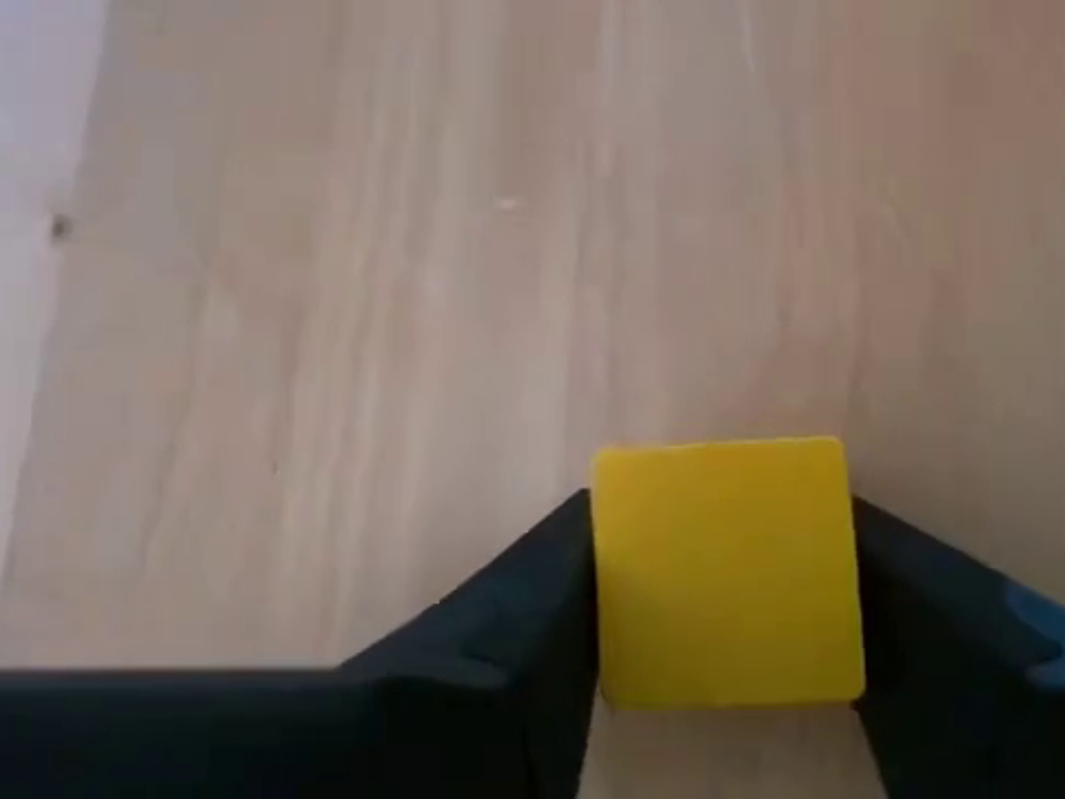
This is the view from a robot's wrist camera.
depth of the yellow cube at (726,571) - 8cm
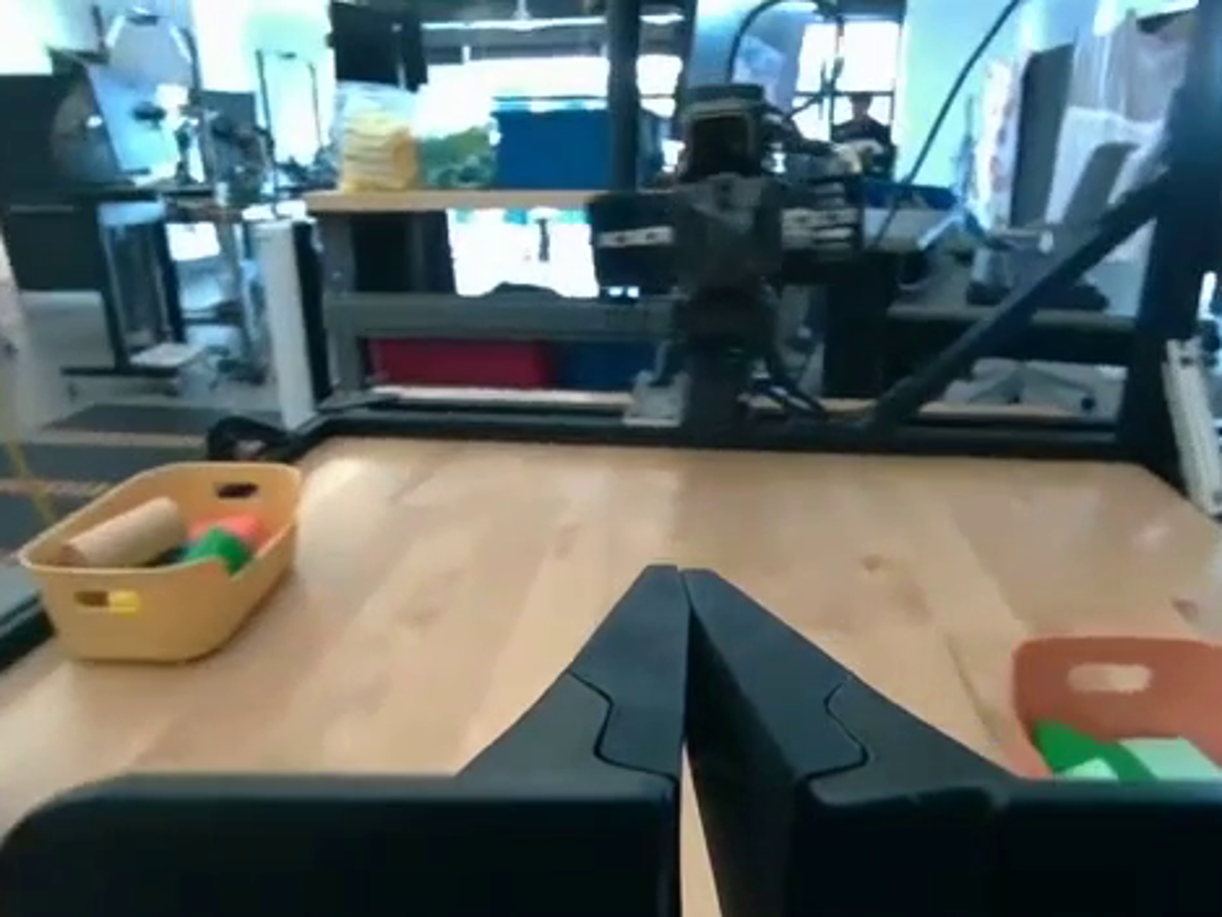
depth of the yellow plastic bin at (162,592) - 41cm
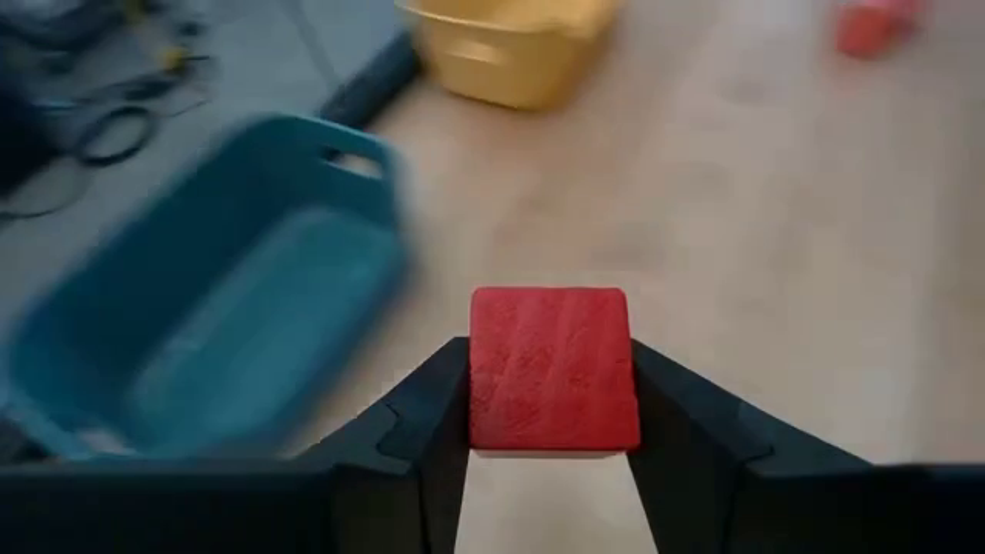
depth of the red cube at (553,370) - 9cm
